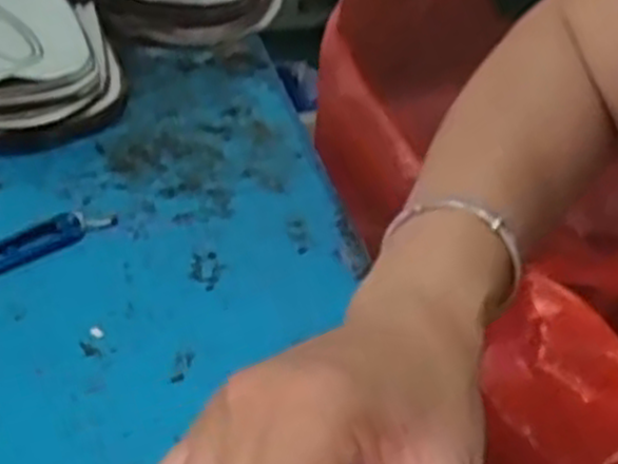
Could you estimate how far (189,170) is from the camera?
1.679ft

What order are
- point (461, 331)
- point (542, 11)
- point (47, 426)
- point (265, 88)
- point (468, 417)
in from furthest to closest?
point (265, 88) > point (542, 11) > point (47, 426) > point (461, 331) > point (468, 417)

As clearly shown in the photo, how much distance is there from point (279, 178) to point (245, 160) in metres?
0.031

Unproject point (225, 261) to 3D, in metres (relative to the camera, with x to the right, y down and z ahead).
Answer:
(-0.043, 0.015, 0.430)

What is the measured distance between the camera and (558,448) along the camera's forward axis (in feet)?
1.184

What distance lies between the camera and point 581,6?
0.385 m

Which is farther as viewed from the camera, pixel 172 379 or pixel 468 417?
pixel 172 379

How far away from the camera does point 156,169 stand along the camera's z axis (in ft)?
1.677

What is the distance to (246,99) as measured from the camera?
1.970 feet

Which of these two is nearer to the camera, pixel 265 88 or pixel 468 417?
pixel 468 417

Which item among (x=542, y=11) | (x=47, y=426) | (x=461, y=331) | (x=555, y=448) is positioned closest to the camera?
(x=461, y=331)

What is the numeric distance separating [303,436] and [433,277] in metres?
0.102

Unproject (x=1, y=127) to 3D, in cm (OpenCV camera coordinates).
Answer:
(-19.5, -6.7, 51.9)

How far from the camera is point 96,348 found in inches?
14.43

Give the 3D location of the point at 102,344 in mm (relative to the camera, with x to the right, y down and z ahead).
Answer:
(-92, 50, 369)

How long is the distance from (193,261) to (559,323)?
18.1 cm

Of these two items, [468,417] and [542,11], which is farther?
[542,11]

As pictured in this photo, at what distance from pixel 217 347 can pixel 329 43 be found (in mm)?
247

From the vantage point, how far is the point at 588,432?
0.358 meters

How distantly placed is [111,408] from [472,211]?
0.538ft

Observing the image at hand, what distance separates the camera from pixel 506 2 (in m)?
0.661

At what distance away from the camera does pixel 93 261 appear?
16.66 inches

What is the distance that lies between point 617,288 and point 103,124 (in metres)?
0.390
